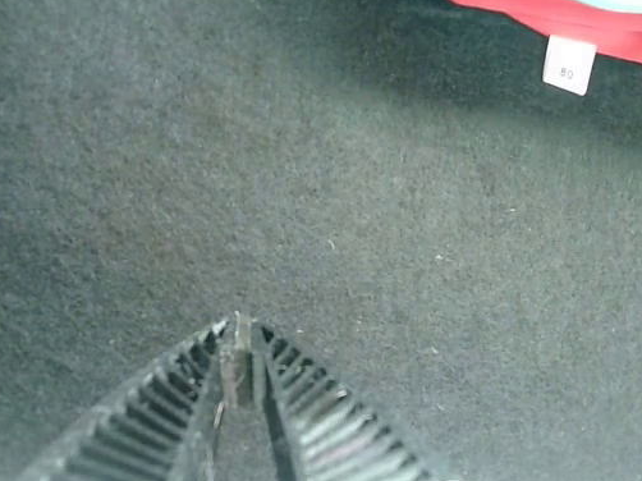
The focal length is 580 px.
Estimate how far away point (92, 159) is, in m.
0.146
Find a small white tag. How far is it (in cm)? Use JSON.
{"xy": [568, 67], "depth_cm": 17.9}
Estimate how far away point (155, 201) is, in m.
0.148
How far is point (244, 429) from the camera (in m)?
0.144
